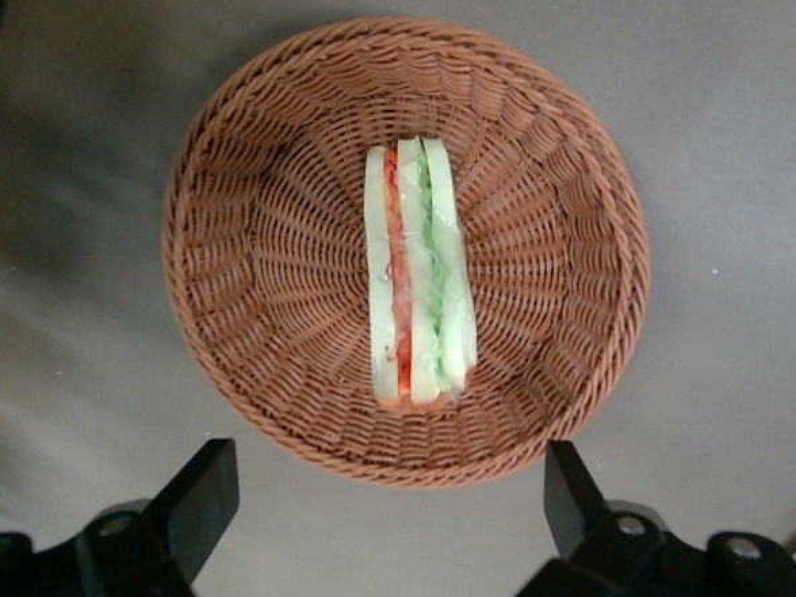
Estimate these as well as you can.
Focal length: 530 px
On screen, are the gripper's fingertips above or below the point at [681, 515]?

Above

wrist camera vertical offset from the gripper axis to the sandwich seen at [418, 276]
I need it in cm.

3.6 centimeters up

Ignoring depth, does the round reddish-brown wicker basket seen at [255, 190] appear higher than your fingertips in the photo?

Yes

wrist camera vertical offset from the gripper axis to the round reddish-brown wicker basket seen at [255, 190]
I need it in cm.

7.9 centimeters up

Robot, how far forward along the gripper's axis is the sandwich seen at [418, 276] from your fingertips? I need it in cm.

Around 11.0 centimeters

